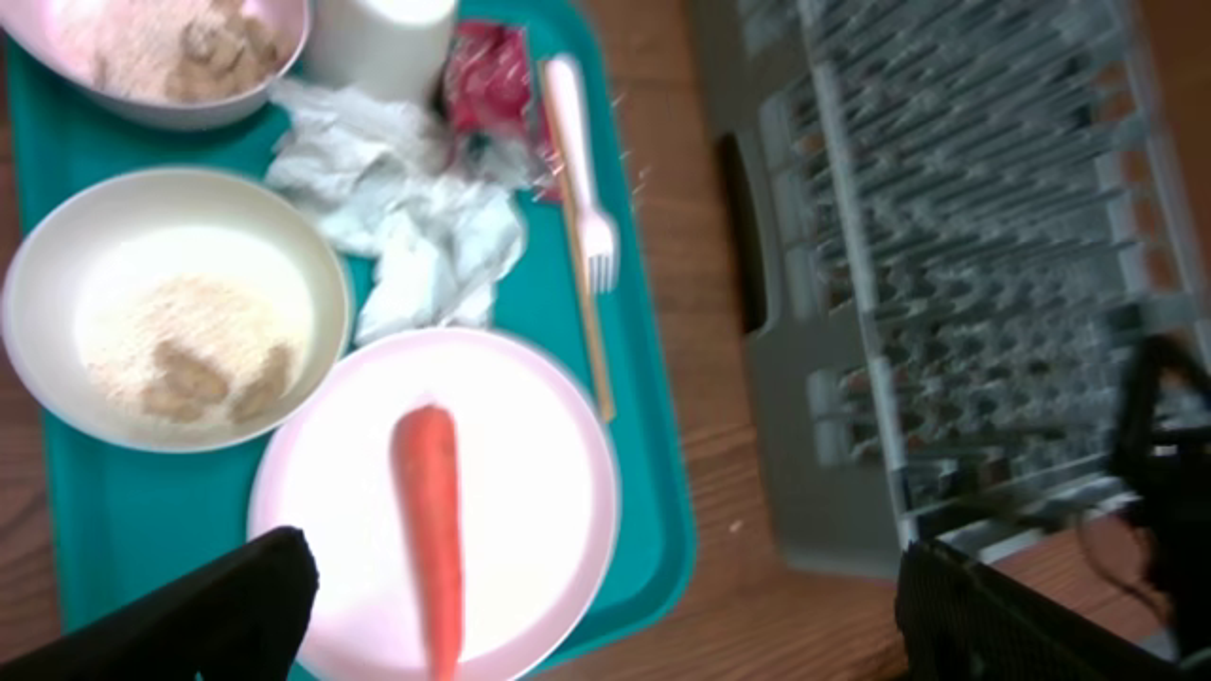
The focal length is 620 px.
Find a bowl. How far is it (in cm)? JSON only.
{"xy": [165, 224], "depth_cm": 27.1}
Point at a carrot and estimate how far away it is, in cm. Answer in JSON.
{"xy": [422, 437], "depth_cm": 30.4}
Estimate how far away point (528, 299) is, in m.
0.374
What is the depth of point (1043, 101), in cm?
64.7
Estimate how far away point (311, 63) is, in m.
0.296
